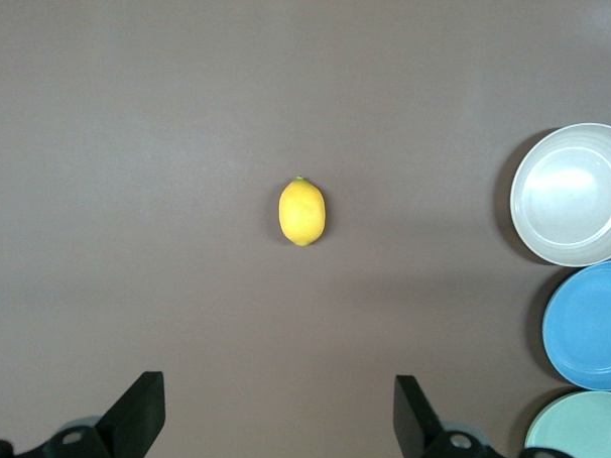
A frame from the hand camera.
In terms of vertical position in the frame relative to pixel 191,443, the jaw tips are further up.
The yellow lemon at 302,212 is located 35.9cm from the end effector's fingertips.
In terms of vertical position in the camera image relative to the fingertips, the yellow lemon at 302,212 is further up.
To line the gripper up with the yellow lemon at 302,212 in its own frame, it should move 0.7cm right and 7.6cm up.
